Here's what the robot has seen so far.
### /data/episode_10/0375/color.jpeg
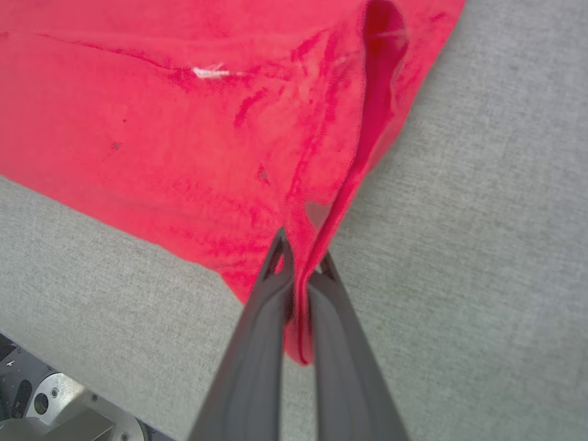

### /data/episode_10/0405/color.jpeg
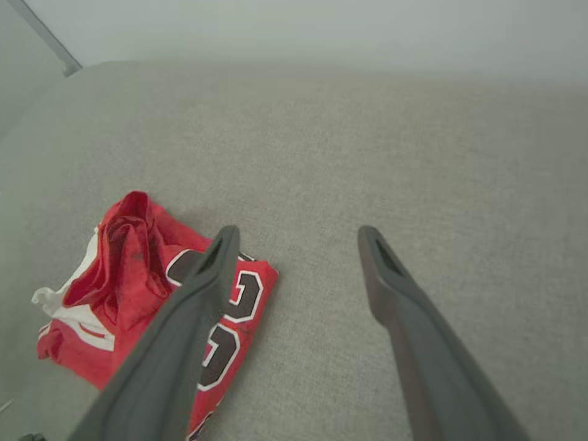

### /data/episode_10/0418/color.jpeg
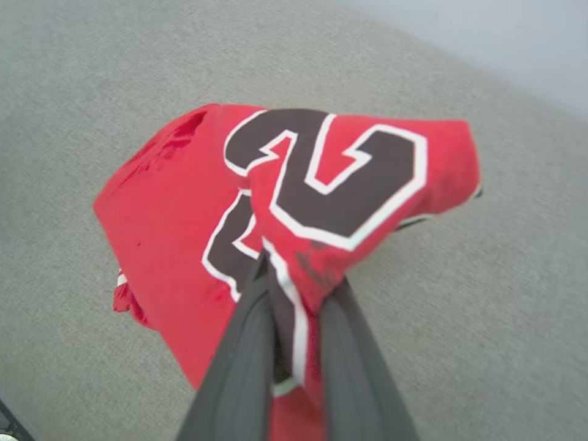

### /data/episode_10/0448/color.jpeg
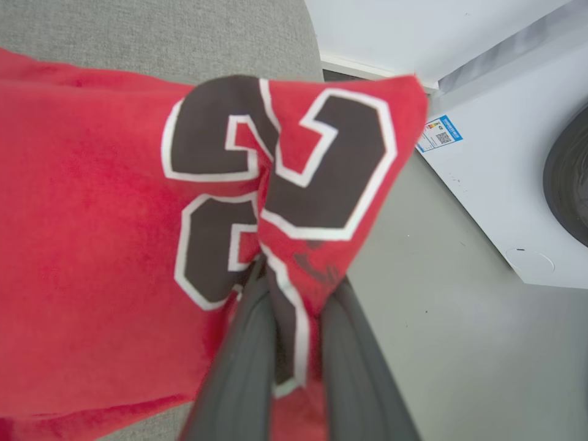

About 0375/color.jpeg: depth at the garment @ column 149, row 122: 152 mm
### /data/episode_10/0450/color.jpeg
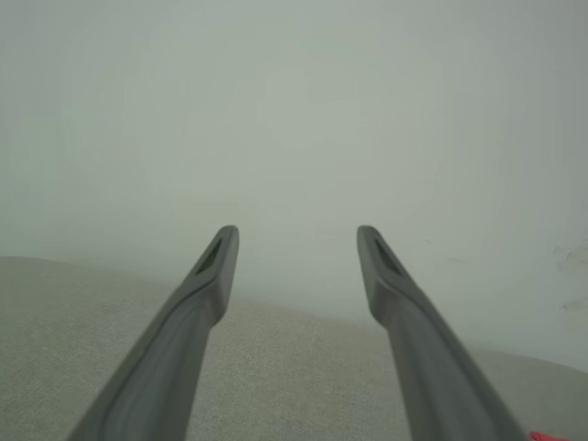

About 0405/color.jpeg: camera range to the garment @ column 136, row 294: 211 mm
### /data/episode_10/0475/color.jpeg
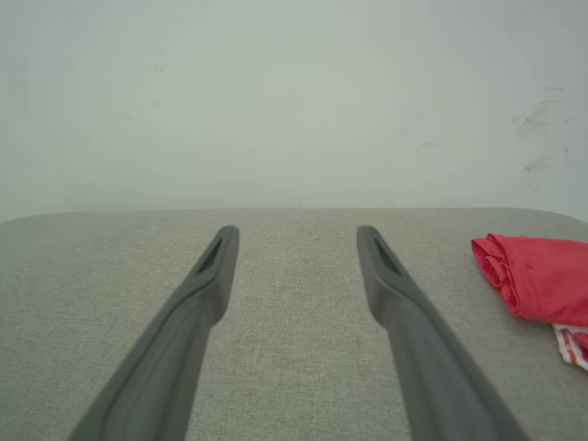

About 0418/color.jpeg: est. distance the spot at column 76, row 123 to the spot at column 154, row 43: 116 mm
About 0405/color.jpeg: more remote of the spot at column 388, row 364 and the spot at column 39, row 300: The spot at column 39, row 300
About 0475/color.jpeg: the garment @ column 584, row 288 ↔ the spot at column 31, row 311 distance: 539 mm
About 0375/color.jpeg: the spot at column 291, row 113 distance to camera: 136 mm
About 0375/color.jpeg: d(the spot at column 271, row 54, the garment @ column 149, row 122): 71 mm
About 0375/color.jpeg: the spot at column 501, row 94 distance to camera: 129 mm
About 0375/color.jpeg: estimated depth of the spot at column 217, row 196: 143 mm
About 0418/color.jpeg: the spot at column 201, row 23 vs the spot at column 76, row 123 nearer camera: The spot at column 76, row 123
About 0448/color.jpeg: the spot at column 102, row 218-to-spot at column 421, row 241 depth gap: 547 mm
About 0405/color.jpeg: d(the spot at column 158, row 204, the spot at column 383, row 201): 238 mm
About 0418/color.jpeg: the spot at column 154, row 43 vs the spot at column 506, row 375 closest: The spot at column 506, row 375
